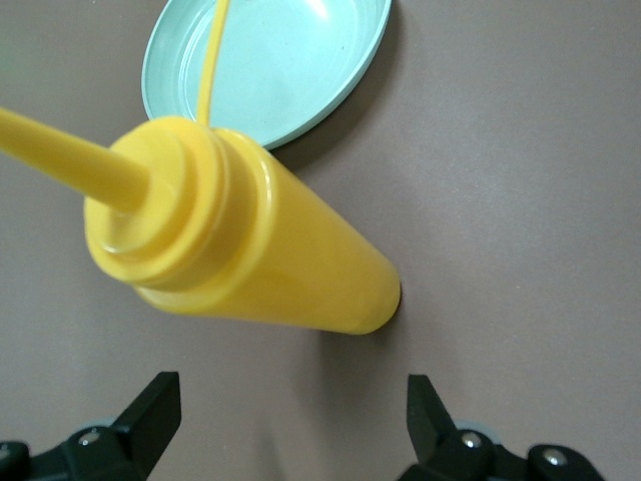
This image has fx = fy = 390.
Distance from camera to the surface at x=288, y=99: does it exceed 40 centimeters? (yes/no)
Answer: No
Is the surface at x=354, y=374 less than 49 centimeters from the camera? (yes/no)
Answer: Yes
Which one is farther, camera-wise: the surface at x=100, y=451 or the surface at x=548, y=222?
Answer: surface at x=548, y=222
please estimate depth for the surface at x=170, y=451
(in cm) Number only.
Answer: 23.3
